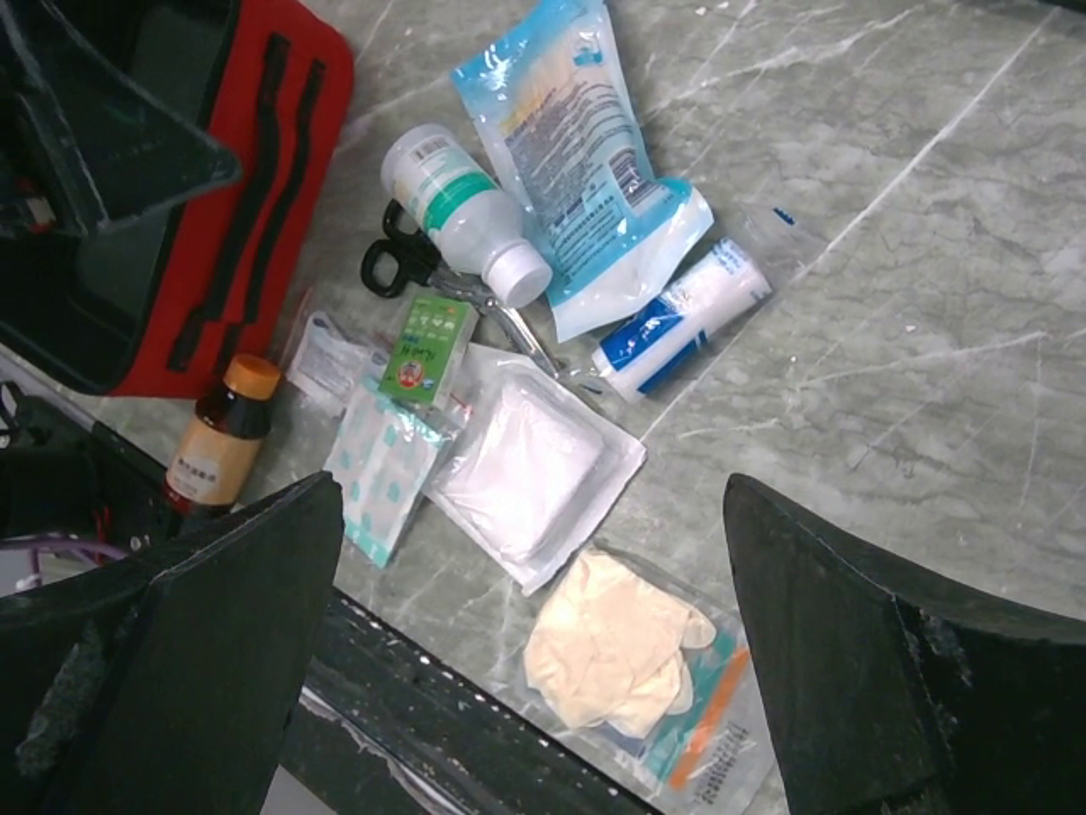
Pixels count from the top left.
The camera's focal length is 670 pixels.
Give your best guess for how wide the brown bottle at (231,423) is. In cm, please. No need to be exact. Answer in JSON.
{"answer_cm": 4}
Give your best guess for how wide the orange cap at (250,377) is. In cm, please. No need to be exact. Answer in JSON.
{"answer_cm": 3}
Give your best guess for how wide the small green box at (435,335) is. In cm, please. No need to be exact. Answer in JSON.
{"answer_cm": 4}
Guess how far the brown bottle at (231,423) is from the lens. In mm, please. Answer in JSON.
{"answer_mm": 393}
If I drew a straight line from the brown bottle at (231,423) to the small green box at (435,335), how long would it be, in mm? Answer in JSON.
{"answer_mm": 144}
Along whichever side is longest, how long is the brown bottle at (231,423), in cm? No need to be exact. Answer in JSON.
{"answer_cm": 10}
